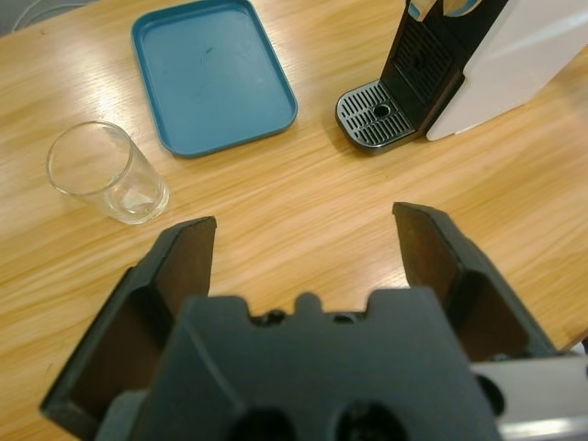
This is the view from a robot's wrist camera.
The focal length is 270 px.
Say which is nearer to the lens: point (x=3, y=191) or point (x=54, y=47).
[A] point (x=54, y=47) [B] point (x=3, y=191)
B
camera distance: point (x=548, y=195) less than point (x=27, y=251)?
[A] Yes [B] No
B
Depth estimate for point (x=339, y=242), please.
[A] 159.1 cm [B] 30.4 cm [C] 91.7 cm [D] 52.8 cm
B
